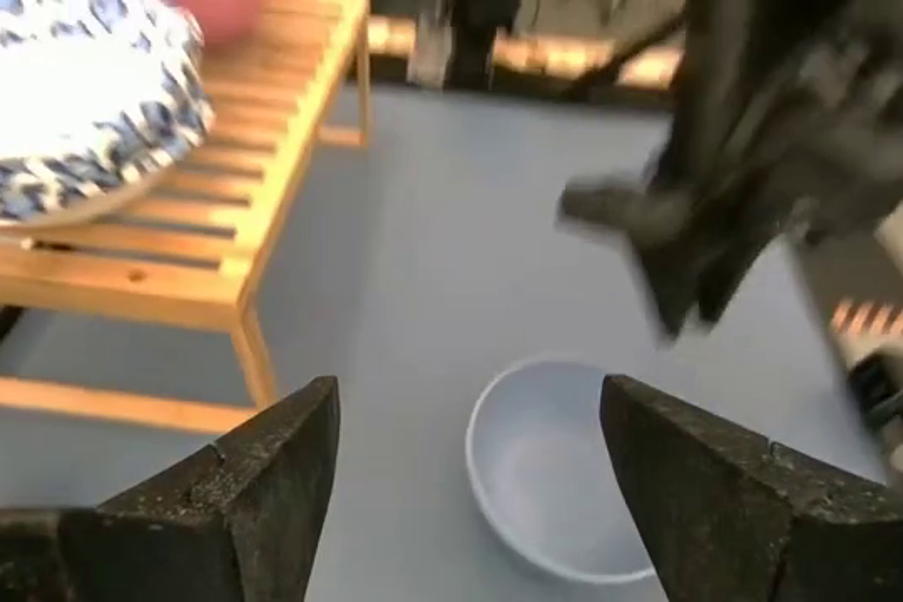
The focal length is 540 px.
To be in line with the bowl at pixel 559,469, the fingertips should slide 9.1 centimeters to the right.
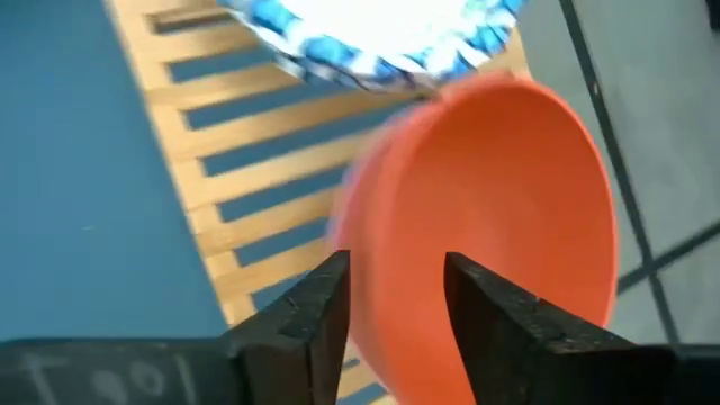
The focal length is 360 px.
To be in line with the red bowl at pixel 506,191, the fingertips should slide 6.7 centimeters to the right.
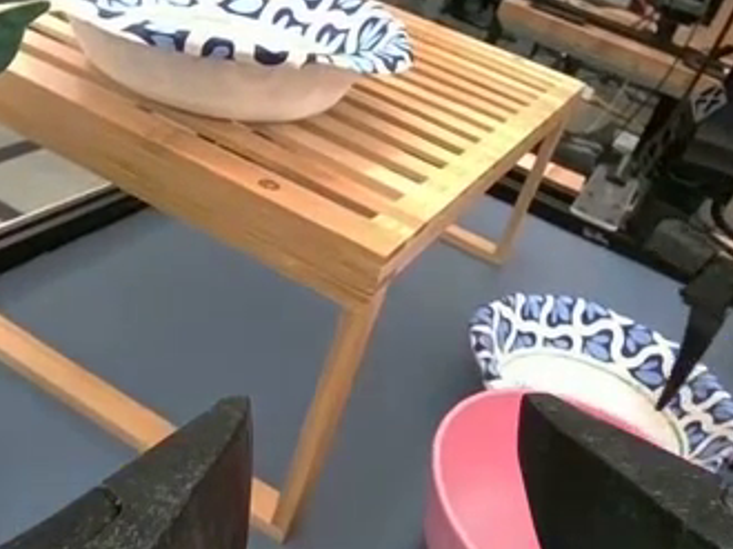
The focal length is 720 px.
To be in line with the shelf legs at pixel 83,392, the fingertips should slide 13.7 centimeters to the left.
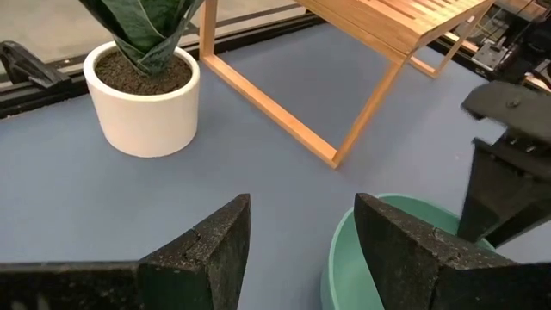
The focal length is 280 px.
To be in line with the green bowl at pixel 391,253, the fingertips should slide 2.2 centimeters to the right.
